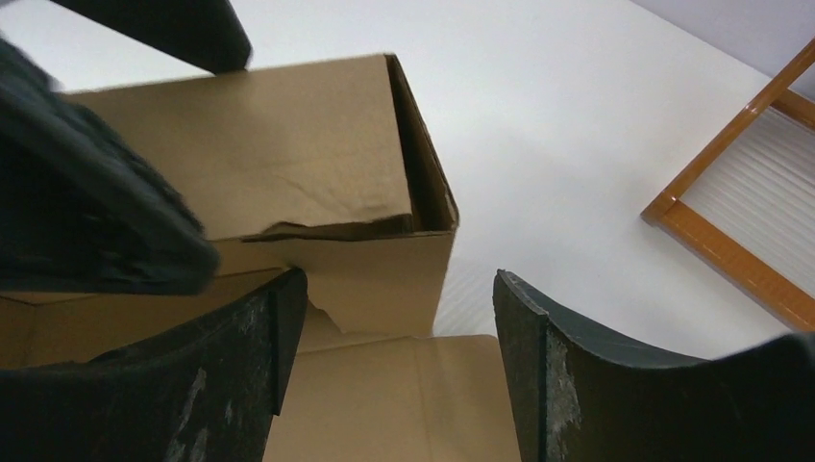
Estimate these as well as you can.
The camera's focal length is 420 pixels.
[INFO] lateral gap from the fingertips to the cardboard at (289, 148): left 2.8 centimetres
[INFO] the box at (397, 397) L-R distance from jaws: left 0.6 centimetres
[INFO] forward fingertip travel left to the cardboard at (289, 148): 0.8 centimetres
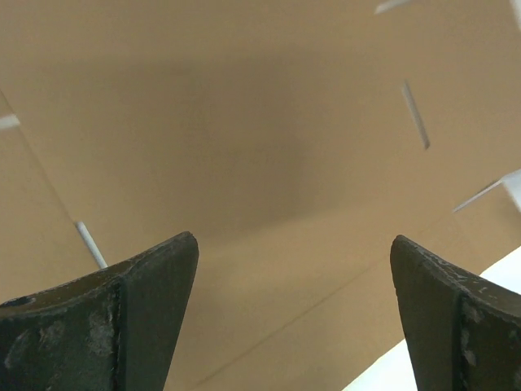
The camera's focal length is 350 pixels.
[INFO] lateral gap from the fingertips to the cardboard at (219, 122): left 5.1 centimetres
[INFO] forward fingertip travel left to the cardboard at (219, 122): 10.0 centimetres
